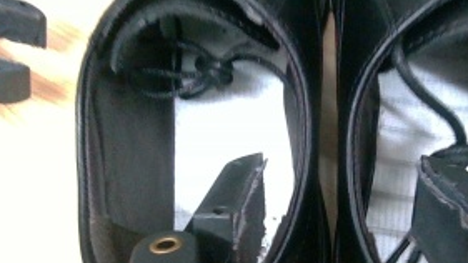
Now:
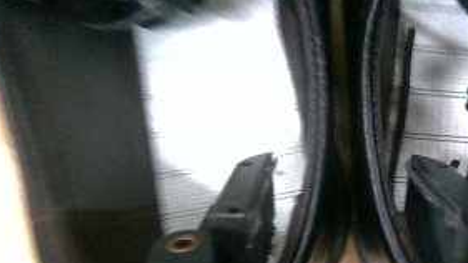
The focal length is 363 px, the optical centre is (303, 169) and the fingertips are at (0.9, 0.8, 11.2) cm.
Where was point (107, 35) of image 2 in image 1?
[156, 101]
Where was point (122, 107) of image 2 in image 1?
[155, 155]
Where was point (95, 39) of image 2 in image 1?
[148, 103]
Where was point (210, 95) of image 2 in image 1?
[222, 153]
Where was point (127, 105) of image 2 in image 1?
[159, 154]
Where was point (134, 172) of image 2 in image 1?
[156, 207]
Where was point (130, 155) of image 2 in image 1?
[156, 193]
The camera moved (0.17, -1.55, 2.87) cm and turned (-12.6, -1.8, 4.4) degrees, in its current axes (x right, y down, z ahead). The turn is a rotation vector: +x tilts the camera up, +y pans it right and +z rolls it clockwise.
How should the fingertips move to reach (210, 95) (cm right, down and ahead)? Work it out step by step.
Same point in image 1: (222, 153)
Lens distortion: small
Without the rotation = (222, 153) rotated by (12.6, 1.8, -4.4) degrees = (227, 77)
Disparity in y = 77 - 95 = -18 px
Pixels from centre = 77 - 169 = -92 px
Depth = (focal length * move down - pixels from centre * move ahead) / disparity = (363 * (-1.55) - (-92) * 2.87) / (-18) = (-562.65 - (-264.04)) / (-18) = -298.61 / (-18) = 16.6 cm
Right of the camera = (x - centre x) * depth / focal length = (210 - 303) * 16.6 / 363 = -4.3 cm
Down from the camera = (y - centre y) * depth / focal length = (95 - 169) * 16.6 / 363 = -3.4 cm
From the fingertips = (right, down, depth) - fingertips = (-4.3, -3.4, 16.6) - (0.9, 0.8, 11.2) = (-5.2, -4.2, 5.4) cm
Between the fingers? no
